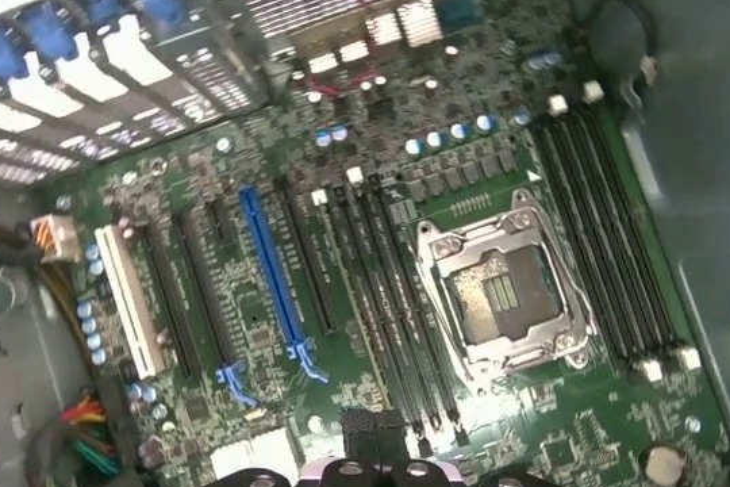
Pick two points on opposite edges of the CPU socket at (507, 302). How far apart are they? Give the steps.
Physical size ≈ 8.2 cm
Edges: (482, 221), (528, 366)
Size in pixels = √((528 - 482)² + (366 - 221)²) = 152 px
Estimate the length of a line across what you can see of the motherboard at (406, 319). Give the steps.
Physical size ≈ 30.6 cm
Edges: (130, 411), (656, 236)
Size in pixels = √((656 - 130)² + (411 - 236)²) = 554 px
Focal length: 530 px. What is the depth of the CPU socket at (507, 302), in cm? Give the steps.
Depth = focal length × physical size / size in pixels = 530 × 8.2 / 152 = 28.6 cm
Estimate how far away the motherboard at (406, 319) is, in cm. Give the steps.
Depth = focal length × physical size / size in pixels = 530 × 30.6 / 554 = 29.3 cm
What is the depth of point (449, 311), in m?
0.295
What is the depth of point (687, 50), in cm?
22.3
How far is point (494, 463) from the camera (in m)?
0.291
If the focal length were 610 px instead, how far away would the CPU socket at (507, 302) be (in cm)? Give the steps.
Depth = focal length × physical size / size in pixels = 610 × 8.2 / 152 = 32.9 cm
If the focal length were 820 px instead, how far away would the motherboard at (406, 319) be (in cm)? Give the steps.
Depth = focal length × physical size / size in pixels = 820 × 30.6 / 554 = 45.3 cm
